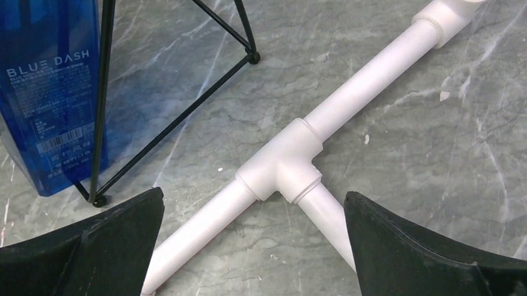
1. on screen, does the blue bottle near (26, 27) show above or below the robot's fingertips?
above
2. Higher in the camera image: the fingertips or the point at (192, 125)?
the point at (192, 125)
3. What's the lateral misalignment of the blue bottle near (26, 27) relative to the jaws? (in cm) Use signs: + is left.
11.0
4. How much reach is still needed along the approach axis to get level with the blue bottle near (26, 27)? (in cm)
6.3
